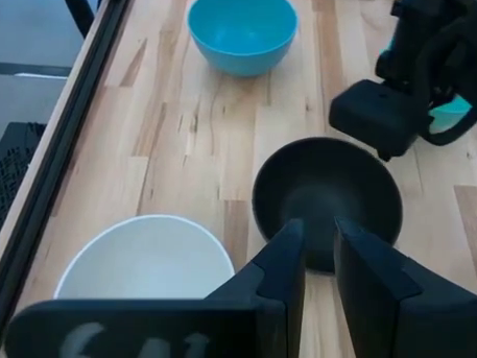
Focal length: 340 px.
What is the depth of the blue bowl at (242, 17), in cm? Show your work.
True size ~ 14.5 cm
Opposite edges: (190, 30), (295, 30)
Size in pixels = 295 - 190 = 105 px
Distance from the camera = focal length * true size / size in pixels = 340 * 14.5 / 105 = 47.0 cm
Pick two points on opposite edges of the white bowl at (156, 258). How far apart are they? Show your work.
True size ~ 13.2 cm
Opposite edges: (76, 256), (228, 256)
Size in pixels = 228 - 76 = 152 px
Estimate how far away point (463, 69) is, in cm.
24.0
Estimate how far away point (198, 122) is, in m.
0.463
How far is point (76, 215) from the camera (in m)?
0.386
